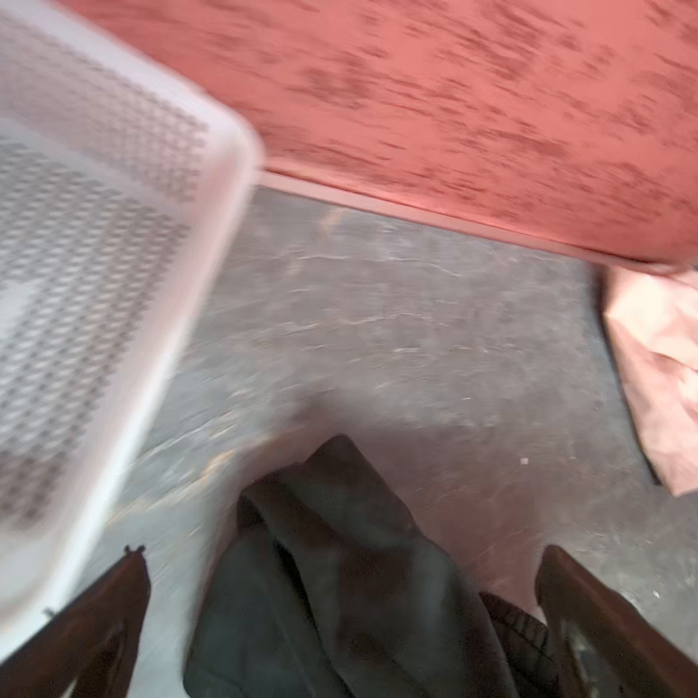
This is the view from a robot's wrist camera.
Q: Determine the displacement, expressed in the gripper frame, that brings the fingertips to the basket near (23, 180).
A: 26.5 cm left, 5.7 cm up and 29.7 cm forward from the fingertips.
